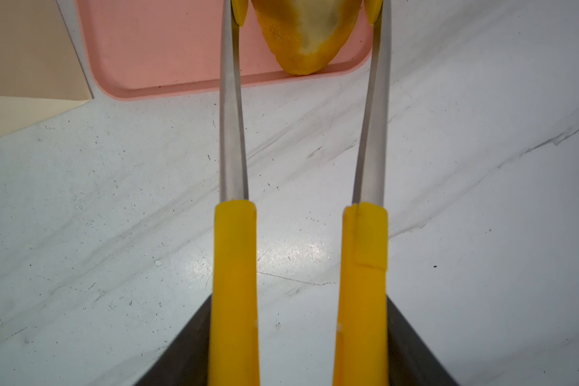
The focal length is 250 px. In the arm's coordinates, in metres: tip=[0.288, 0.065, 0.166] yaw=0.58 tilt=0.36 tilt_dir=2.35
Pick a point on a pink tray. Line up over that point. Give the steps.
Pink tray: pixel (155, 16)
Where the gripper would land: (311, 198)
Error right in the image: about -0.147 m
Error up in the image: about 0.159 m
Image right, in the arm's axes = (cos(yaw), sin(yaw)) = (cos(0.58), sin(0.58)) = (0.836, 0.548)
Image up, in the arm's axes = (-sin(yaw), cos(yaw)) = (-0.548, 0.836)
Move = error right * image right + error up * image up = -0.147 * (0.836, 0.548) + 0.159 * (-0.548, 0.836) = (-0.210, 0.052) m
Goal = tip + move = (0.288, 0.065) + (-0.210, 0.052) = (0.078, 0.117) m
Distance to move = sqrt((-0.210)^2 + 0.052^2) = 0.216 m
Lined up to begin with (within 0.02 m)? 0.216 >= 0.02, so no
